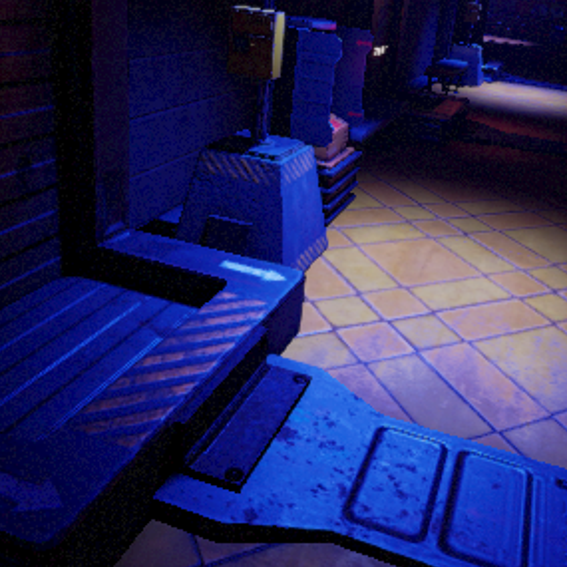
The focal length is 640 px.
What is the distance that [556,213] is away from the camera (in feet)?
24.2

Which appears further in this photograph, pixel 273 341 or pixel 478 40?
pixel 478 40

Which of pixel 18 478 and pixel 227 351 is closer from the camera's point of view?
pixel 18 478

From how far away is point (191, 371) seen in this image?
3436 millimetres

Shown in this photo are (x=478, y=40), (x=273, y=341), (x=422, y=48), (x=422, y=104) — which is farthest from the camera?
(x=478, y=40)

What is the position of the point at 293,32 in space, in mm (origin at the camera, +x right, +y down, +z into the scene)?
(102, -2328, 5652)

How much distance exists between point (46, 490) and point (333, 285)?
3.05 m

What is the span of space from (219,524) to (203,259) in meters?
2.03

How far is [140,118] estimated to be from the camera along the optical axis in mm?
5434

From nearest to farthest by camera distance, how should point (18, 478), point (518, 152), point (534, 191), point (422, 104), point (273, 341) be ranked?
point (18, 478) → point (273, 341) → point (534, 191) → point (518, 152) → point (422, 104)

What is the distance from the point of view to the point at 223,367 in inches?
138

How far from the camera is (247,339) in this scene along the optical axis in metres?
3.75

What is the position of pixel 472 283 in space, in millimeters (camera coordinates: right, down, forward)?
(1697, -20, 5546)

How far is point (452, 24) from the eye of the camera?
16760 mm

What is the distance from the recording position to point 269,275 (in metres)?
4.45

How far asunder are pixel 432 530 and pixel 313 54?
415 cm

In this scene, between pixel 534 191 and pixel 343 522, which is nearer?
pixel 343 522

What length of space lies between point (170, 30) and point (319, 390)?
3.46 meters

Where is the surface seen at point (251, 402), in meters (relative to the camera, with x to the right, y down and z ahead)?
(-0.15, 0.63, 3.66)

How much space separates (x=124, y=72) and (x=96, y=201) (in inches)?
36.1

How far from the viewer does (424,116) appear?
32.2 feet

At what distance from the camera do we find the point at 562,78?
64.5 feet

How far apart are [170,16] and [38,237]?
7.54 ft
